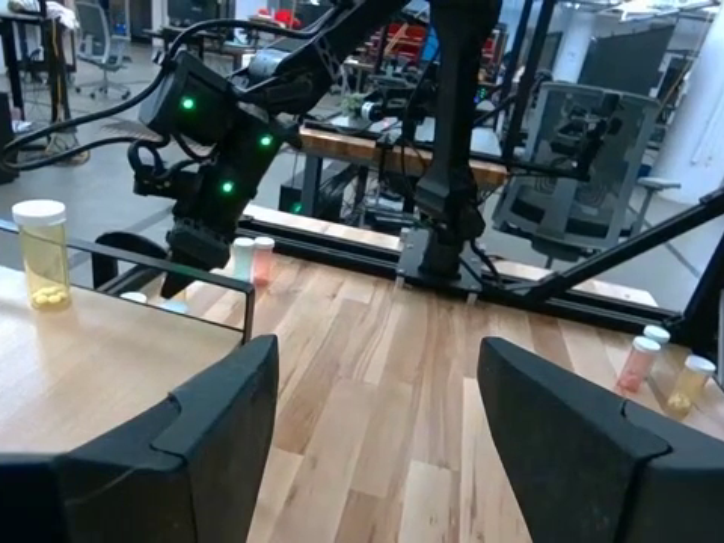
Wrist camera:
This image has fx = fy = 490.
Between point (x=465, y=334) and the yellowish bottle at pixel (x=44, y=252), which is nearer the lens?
The yellowish bottle at pixel (x=44, y=252).
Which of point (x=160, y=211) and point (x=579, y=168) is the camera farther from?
Point (x=160, y=211).
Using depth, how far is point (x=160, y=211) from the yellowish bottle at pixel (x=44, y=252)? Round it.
294 cm.
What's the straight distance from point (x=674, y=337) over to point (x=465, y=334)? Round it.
30 cm.
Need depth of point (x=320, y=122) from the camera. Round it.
182 cm.
